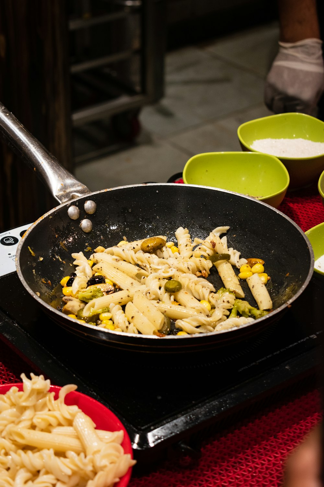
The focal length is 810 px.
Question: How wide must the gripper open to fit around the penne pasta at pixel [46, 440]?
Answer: 0.011 m

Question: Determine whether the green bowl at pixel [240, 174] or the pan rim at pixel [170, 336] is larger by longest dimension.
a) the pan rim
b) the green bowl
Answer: a

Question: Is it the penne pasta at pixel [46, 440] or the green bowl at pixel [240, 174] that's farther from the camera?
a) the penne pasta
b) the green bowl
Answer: b

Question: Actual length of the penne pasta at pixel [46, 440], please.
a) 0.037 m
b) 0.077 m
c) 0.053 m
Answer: c

